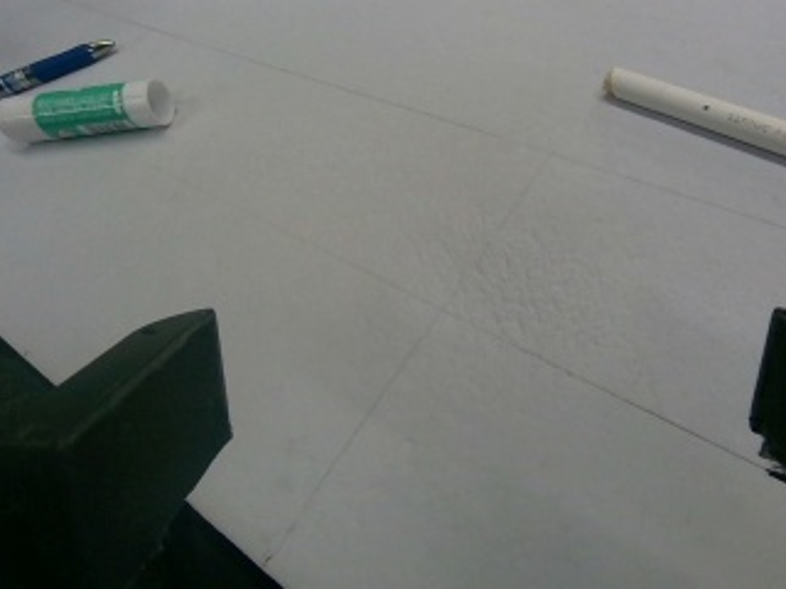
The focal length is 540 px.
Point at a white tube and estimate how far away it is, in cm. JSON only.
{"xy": [131, 104], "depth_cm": 28.8}
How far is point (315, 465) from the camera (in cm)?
19.0
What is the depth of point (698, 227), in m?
0.21
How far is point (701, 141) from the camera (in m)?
0.23
